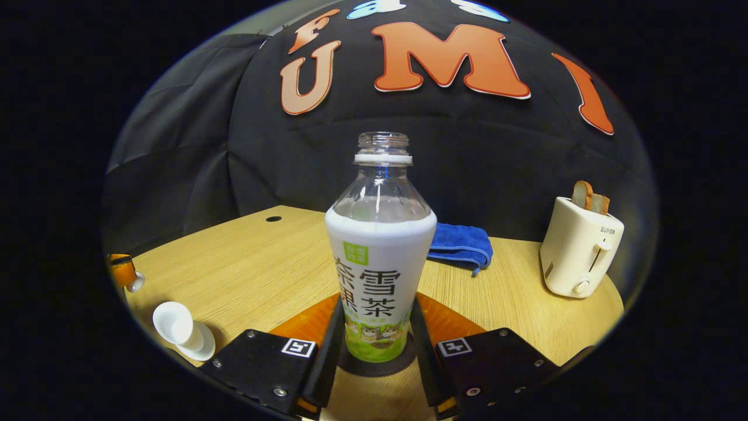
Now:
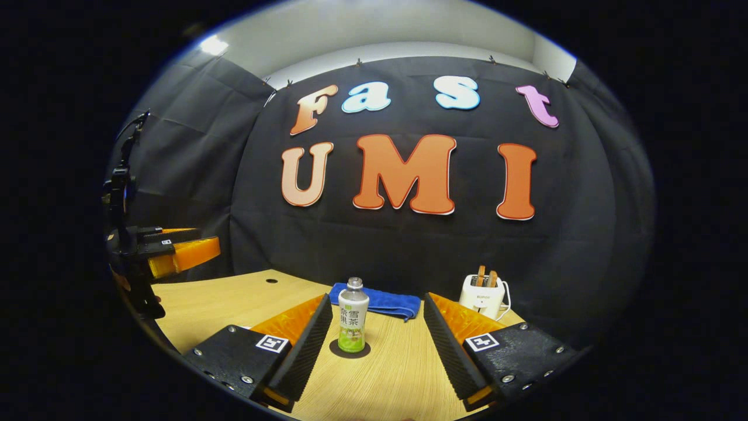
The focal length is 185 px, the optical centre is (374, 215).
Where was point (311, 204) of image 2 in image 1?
[318, 105]
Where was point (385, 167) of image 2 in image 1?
[417, 45]
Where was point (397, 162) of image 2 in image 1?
[432, 41]
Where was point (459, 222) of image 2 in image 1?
[537, 113]
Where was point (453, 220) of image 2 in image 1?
[530, 109]
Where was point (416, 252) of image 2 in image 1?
[484, 154]
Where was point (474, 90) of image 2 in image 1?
out of view
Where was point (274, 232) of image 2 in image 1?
[278, 158]
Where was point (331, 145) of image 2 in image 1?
[337, 42]
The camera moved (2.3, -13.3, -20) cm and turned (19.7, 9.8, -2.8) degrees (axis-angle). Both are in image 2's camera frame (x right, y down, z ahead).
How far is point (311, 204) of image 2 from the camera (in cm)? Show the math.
Same point in image 1: (318, 105)
Lens distortion: too large to triangulate
Estimated depth ≈ 64.1 cm
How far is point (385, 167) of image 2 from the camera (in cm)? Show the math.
Same point in image 1: (417, 45)
Lens distortion: too large to triangulate
Estimated depth ≈ 54.0 cm
